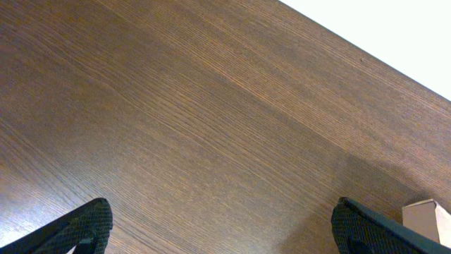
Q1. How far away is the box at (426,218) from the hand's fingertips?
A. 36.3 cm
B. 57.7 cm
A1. A.

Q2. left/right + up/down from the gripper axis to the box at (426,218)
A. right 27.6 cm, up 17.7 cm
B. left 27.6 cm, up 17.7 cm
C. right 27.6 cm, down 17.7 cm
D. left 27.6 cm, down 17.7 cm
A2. C.

